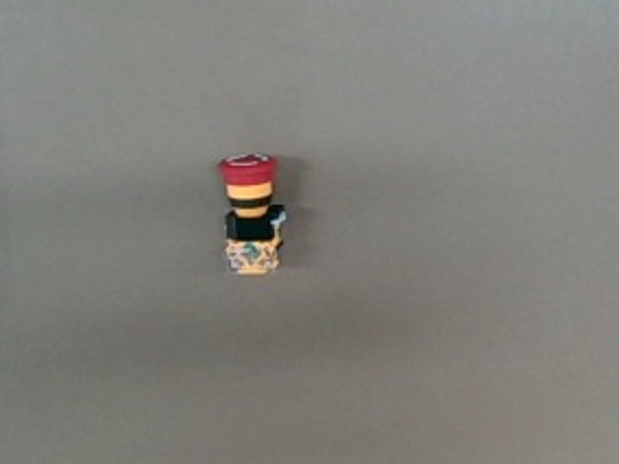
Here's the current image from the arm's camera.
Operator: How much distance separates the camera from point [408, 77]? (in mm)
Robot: 563 mm, roughly.
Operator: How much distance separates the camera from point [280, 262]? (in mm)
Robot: 607 mm, roughly.
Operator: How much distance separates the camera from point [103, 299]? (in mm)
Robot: 637 mm, roughly.
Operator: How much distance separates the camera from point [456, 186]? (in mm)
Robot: 573 mm, roughly.
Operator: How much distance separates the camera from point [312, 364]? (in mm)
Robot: 620 mm, roughly.
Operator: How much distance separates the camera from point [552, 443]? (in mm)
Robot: 602 mm, roughly.
